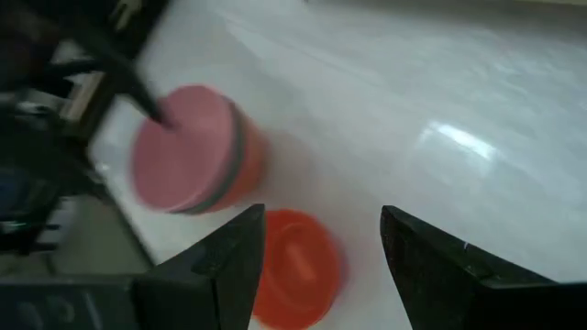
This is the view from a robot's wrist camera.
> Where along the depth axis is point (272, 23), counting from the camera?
about 0.438 m
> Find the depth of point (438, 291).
about 0.070 m
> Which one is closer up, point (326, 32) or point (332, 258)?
point (332, 258)
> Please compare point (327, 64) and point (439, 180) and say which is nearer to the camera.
point (439, 180)
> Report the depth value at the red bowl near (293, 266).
about 0.337 m
